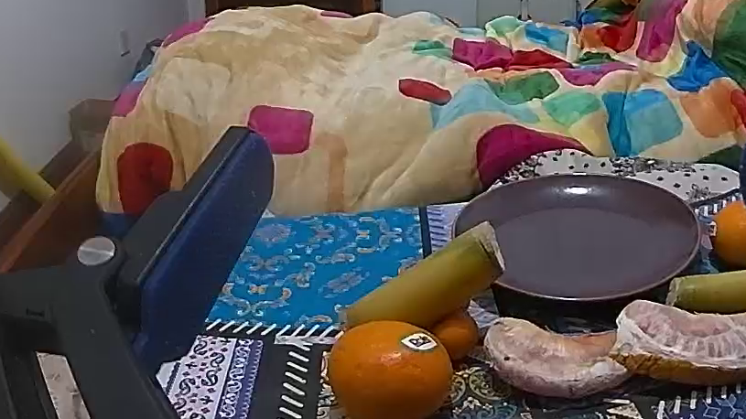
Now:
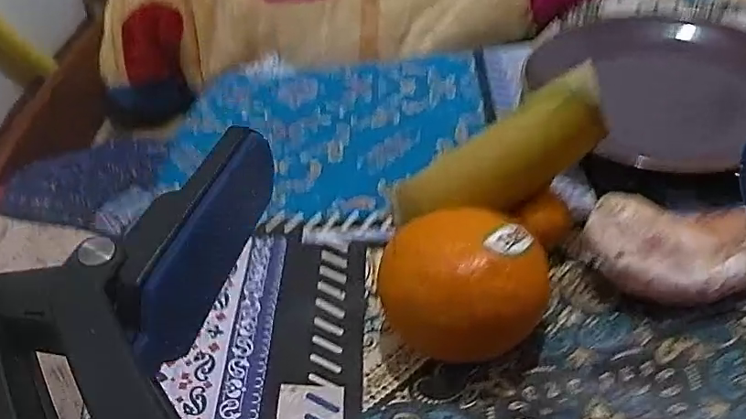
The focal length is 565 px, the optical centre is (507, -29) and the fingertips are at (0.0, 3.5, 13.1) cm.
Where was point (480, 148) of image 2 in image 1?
[407, 279]
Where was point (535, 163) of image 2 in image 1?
[448, 291]
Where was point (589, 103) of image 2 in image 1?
[487, 248]
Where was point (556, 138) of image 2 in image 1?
[464, 273]
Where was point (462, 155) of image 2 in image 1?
[394, 284]
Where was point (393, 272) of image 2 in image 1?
[337, 362]
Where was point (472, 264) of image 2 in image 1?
[390, 356]
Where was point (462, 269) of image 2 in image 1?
[383, 359]
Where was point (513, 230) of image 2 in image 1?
[424, 336]
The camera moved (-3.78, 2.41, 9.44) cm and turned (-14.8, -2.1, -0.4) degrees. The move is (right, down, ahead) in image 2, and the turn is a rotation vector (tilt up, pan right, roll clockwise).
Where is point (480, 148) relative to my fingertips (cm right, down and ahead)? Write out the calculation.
Same point in image 1: (407, 279)
Lens distortion: too large to triangulate
Depth ≈ 24.0 cm
Right of the camera ≈ -1.2 cm
Down from the camera ≈ 7.8 cm
Offset = (right, down, depth) - fingertips = (-1.2, 7.8, 24.0) - (0.0, 3.5, 13.1) = (-1.2, 4.3, 10.9) cm
Between the fingers? no
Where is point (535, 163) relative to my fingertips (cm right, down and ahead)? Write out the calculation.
Same point in image 1: (448, 291)
Lens distortion: too large to triangulate
Depth ≈ 23.3 cm
Right of the camera ≈ 1.2 cm
Down from the camera ≈ 8.3 cm
Offset = (right, down, depth) - fingertips = (1.2, 8.3, 23.3) - (0.0, 3.5, 13.1) = (1.2, 4.8, 10.2) cm
Between the fingers? no
